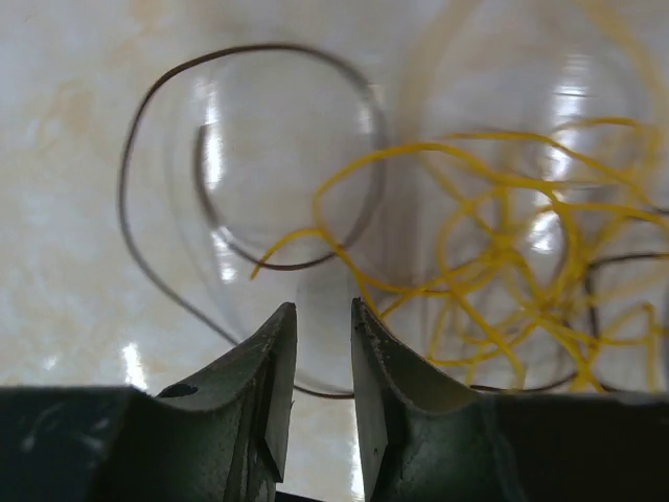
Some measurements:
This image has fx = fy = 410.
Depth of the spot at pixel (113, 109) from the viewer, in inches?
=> Looks like 5.8 in.
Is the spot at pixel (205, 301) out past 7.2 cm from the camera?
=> Yes.
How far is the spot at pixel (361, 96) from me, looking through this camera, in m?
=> That's 0.127 m.
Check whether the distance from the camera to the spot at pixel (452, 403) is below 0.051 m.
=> No.
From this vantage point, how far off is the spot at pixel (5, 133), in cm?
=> Roughly 16.3 cm from the viewpoint.
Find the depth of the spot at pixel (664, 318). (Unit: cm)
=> Approximately 13.0 cm.
